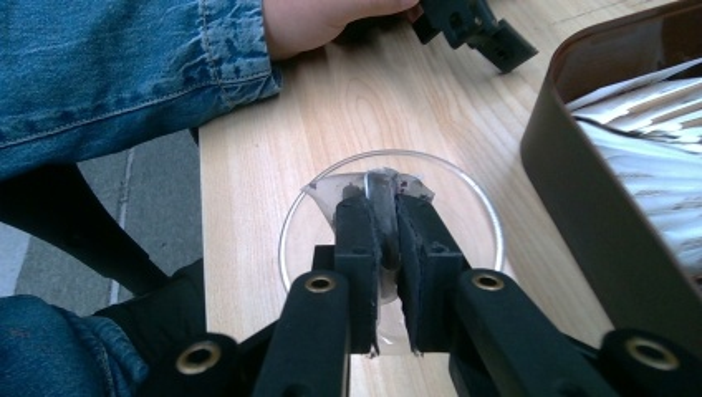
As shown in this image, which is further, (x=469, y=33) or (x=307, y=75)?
(x=307, y=75)

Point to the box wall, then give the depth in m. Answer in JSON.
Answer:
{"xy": [578, 191], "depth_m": 0.169}

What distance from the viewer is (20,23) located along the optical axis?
21.2 cm

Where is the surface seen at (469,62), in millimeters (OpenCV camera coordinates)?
(91, -105, 272)

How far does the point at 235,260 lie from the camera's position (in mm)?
224

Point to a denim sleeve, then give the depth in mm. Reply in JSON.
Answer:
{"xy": [125, 66], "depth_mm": 229}

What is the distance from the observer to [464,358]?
7.2 centimetres

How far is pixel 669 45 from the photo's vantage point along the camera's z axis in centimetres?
19.4

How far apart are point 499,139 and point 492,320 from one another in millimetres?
199

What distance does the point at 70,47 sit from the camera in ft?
0.707

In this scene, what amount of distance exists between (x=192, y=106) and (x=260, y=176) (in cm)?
7.1

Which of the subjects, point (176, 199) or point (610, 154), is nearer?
point (610, 154)

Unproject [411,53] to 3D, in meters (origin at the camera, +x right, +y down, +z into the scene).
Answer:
(0.049, -0.116, 0.285)

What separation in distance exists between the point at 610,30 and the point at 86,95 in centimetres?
30.3

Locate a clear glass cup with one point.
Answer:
[285, 240]

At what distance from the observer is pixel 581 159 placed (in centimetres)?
15.9

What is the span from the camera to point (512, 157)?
22.7 cm

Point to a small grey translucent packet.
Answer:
(381,182)

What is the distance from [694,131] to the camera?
0.173 m

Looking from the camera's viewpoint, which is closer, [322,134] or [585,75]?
[585,75]
